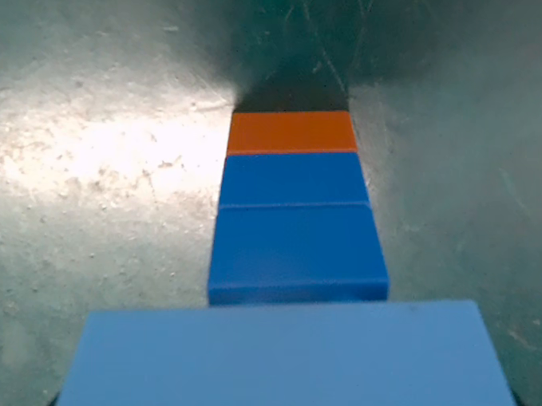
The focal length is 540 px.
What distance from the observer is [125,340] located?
0.272 feet

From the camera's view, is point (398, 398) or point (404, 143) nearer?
point (398, 398)

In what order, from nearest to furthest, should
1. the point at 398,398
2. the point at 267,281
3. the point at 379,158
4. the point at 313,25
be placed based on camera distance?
the point at 398,398, the point at 267,281, the point at 313,25, the point at 379,158

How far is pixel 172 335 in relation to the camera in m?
0.084

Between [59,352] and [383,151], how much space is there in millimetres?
126

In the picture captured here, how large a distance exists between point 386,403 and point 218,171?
0.090m

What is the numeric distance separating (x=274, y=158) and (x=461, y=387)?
0.062 metres

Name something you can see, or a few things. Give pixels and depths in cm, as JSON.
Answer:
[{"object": "half-built spoon", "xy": [295, 253], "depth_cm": 10.3}, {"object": "light blue brick", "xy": [284, 363], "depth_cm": 8.1}]

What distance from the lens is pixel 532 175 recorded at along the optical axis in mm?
157

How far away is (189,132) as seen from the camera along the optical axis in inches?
5.81

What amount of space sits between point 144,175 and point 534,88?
0.110 meters

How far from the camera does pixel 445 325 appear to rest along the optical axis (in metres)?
0.086

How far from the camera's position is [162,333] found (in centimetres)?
8.4

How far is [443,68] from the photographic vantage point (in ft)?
0.455

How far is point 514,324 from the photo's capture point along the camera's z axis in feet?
0.612

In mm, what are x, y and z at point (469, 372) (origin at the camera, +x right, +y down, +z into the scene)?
(28, 21, 81)

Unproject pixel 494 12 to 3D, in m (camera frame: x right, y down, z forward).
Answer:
(0.057, -0.045, 0.131)

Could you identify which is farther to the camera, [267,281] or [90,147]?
[90,147]
